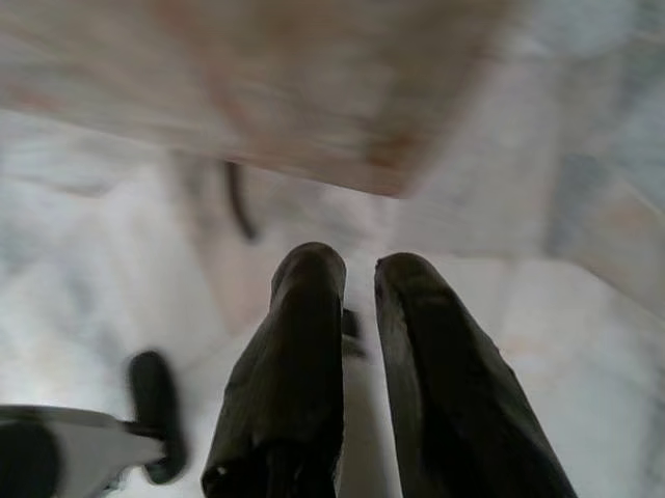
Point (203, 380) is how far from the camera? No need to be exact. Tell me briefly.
It's roughly 0.64 meters from the lens.
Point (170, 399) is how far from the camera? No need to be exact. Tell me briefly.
It's roughly 0.64 meters from the lens.
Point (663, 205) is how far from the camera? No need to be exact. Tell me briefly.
It's roughly 0.65 meters from the lens.
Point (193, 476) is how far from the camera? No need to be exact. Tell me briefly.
It's roughly 0.64 meters from the lens.
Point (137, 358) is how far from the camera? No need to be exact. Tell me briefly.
It's roughly 0.64 meters from the lens.
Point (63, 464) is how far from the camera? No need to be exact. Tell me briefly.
It's roughly 0.37 meters from the lens.
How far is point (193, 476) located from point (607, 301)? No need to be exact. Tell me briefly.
Best guess: 0.67 meters.
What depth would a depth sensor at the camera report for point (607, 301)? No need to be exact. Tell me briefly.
0.62 meters, roughly.
